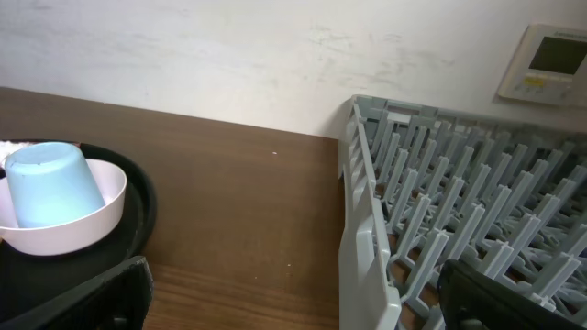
From the gripper's fingertips, what is the position of the blue cup, in inches? Axes: x right, y down, z forward.

(-8.1, -0.3, 6.4)

